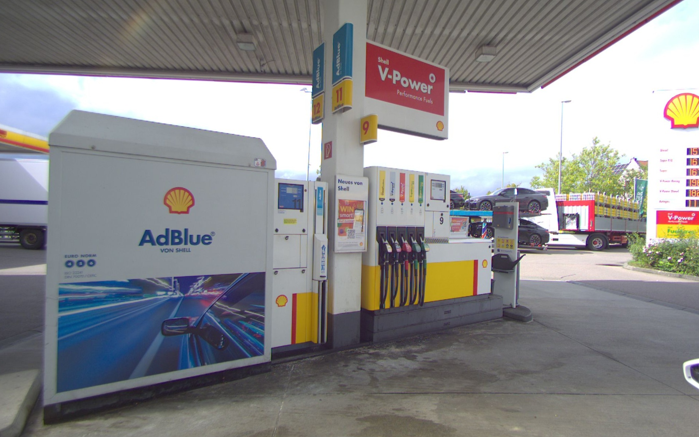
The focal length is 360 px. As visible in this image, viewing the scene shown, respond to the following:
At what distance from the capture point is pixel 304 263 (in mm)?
3989

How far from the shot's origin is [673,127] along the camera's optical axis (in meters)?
14.6

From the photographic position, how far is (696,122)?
14432 mm

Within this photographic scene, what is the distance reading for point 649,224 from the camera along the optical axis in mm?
14836

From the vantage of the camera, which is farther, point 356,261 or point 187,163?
point 356,261

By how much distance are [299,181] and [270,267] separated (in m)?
0.95

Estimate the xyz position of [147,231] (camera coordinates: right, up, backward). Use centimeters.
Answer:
(-170, -11, -303)

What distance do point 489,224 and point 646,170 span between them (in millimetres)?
13624

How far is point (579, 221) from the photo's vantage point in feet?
75.1

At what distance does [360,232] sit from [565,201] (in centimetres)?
2382

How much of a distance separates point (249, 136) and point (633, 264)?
52.7 ft

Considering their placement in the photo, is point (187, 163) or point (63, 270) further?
point (187, 163)

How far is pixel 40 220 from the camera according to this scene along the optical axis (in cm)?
265

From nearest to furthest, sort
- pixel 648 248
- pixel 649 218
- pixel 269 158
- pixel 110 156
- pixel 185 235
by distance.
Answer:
pixel 110 156, pixel 185 235, pixel 269 158, pixel 648 248, pixel 649 218

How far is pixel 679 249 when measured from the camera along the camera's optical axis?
12.2 meters

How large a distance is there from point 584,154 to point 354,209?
6931cm

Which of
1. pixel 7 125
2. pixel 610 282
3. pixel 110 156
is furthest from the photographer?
pixel 7 125

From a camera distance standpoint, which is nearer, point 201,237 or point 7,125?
point 201,237

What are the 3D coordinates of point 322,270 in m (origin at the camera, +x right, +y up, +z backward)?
(-0.33, -0.60, -4.32)

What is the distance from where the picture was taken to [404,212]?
4727 mm

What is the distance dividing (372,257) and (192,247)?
2.09m

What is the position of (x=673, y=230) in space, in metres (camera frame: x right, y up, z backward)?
(11.36, -0.39, -12.53)

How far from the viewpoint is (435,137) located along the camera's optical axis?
17.5ft
